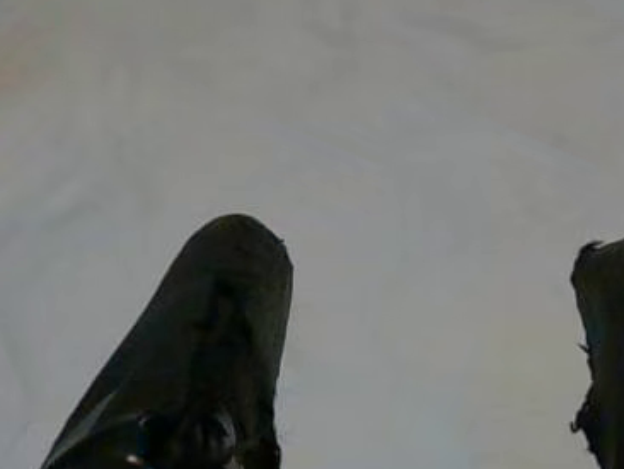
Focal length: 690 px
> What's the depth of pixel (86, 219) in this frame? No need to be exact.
0.38 m
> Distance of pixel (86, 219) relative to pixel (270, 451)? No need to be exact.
0.33 m
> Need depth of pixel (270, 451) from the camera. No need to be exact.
0.08 m
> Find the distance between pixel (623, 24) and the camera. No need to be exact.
0.46 m
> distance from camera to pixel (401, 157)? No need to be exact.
0.39 m
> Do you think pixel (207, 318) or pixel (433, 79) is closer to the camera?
pixel (207, 318)
